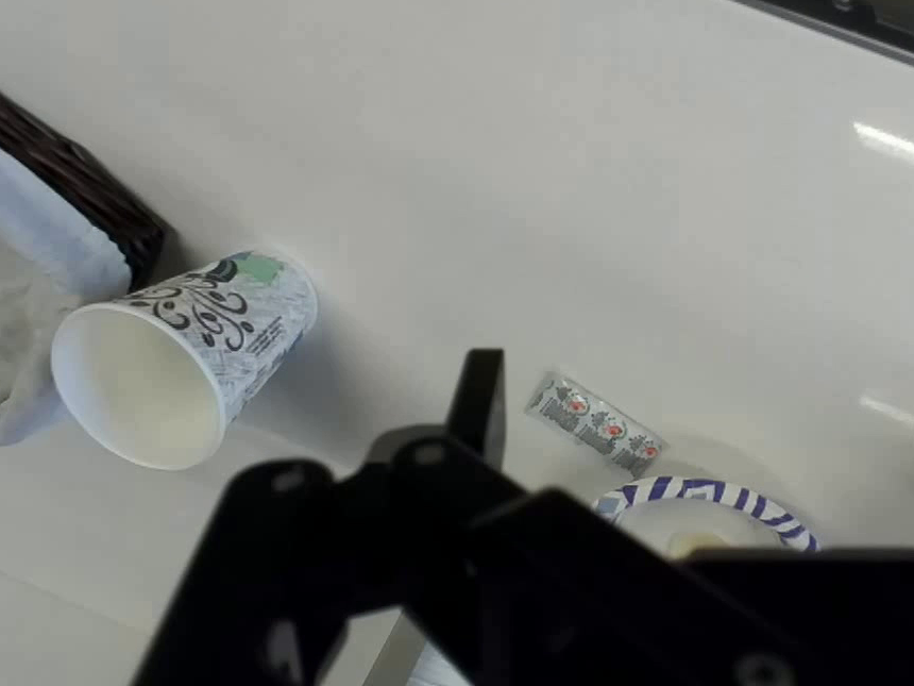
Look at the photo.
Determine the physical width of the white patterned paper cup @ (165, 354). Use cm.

I'd estimate 8.0 centimeters.

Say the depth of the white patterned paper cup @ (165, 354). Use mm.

Maybe 371 millimeters.

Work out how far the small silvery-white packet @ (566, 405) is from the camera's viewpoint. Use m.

Depth: 0.445 meters.

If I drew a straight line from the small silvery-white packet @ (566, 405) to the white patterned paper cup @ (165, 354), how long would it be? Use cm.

About 20.8 centimeters.

